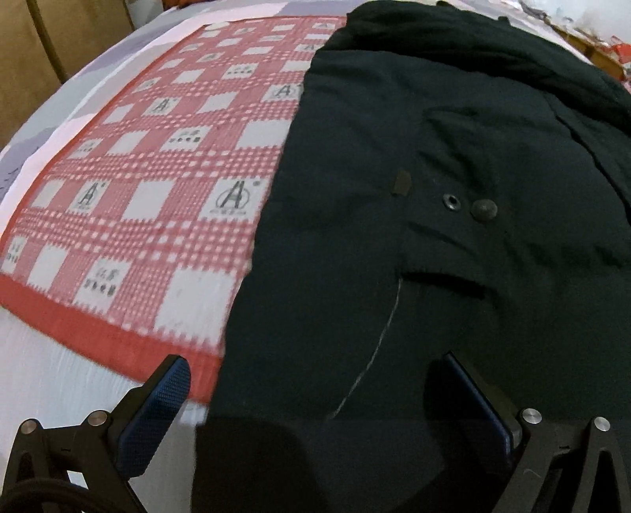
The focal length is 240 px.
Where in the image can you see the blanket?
(150, 165)

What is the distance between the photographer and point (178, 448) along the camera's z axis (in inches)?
3.35

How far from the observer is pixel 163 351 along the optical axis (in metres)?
0.109

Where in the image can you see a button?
(484, 208)

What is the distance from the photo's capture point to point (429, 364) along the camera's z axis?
94 mm

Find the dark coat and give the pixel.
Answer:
(414, 205)
